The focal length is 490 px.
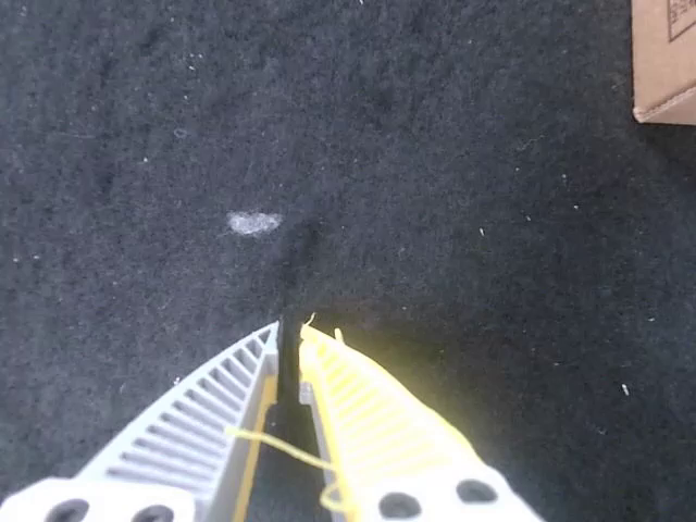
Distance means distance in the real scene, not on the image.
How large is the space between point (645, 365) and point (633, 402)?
11 millimetres

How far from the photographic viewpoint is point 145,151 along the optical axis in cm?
13.6

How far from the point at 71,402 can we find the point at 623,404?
0.492ft

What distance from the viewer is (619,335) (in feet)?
0.457

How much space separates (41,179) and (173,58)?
51 mm

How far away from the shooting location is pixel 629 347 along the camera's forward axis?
14.0 cm

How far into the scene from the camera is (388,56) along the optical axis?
0.147 m

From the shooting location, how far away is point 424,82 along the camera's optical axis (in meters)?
0.147

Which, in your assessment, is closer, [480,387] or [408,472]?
[408,472]

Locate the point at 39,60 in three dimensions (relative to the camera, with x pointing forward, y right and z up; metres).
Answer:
(0.144, -0.086, 0.057)

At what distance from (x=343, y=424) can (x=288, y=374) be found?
0.042m

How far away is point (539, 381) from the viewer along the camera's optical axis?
5.25 inches

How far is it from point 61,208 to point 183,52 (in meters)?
0.056

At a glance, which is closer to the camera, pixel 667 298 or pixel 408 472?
pixel 408 472

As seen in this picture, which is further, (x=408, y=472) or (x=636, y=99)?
(x=636, y=99)

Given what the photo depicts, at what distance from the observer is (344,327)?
0.133m

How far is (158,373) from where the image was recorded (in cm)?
13.1

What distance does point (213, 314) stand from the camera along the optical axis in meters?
0.132

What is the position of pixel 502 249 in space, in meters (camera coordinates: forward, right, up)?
(0.136, 0.046, 0.001)

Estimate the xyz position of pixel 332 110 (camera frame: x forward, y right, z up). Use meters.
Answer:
(0.143, -0.001, 0.042)

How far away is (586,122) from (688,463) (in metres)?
0.102
